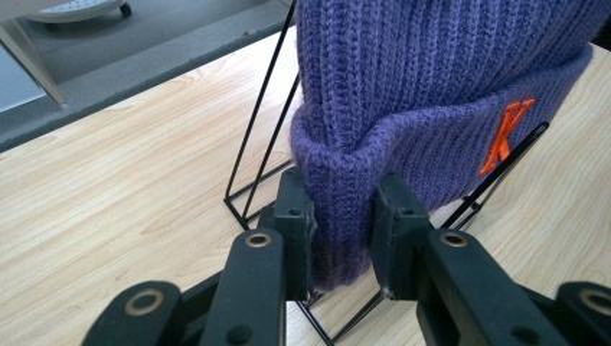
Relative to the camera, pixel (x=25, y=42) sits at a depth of 120 centimetres.
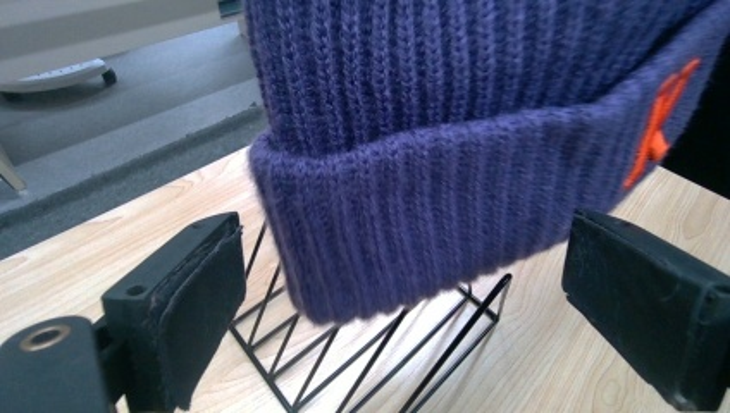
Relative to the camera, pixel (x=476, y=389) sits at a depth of 31 centimetres.
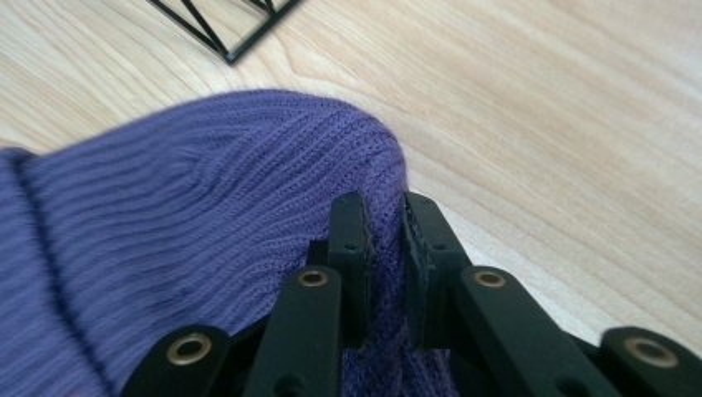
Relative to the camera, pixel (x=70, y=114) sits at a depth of 18 centimetres.
